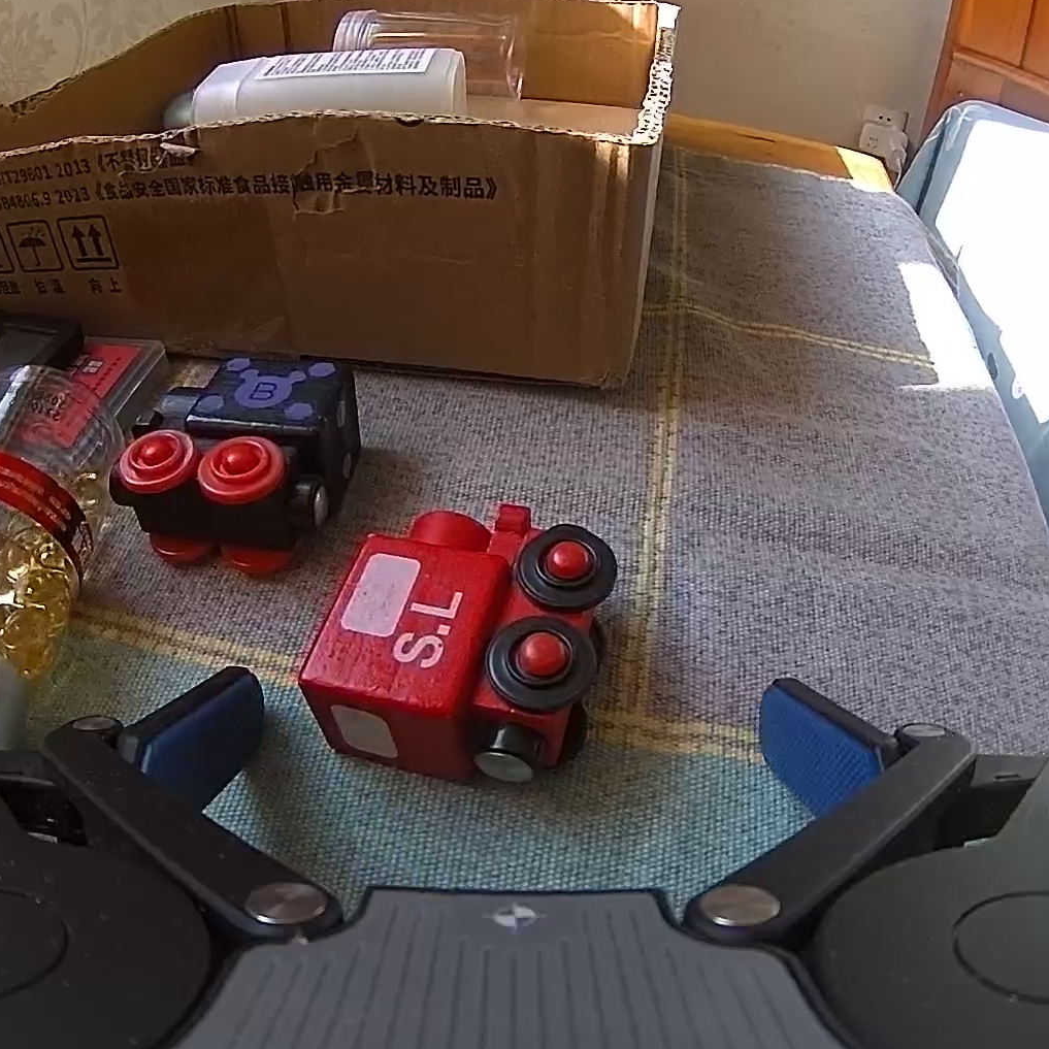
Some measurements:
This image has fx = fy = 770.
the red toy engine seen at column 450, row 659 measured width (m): 0.05
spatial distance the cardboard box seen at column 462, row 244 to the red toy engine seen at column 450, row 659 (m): 0.11
